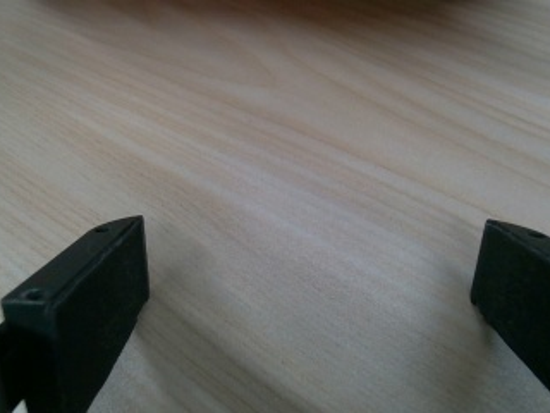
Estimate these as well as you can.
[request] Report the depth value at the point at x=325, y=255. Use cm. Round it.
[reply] 10
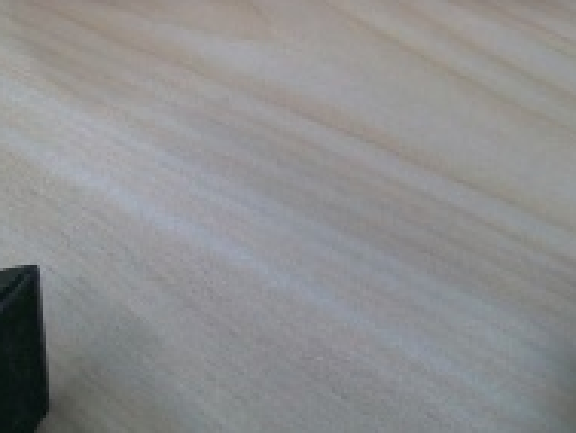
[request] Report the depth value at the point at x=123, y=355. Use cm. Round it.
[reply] 10
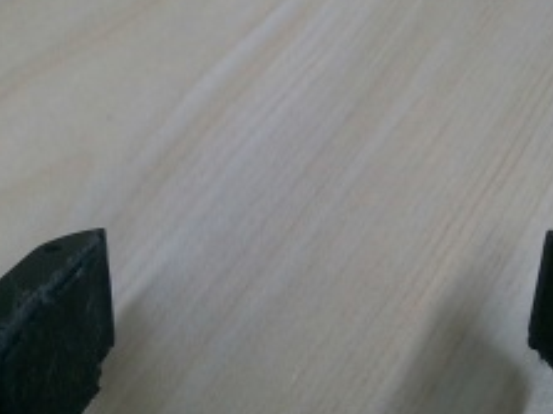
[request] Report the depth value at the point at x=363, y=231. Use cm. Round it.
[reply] 12
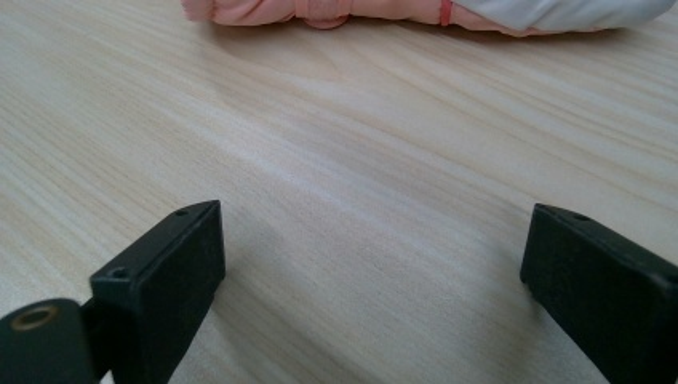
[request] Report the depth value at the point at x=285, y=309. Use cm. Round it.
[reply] 10
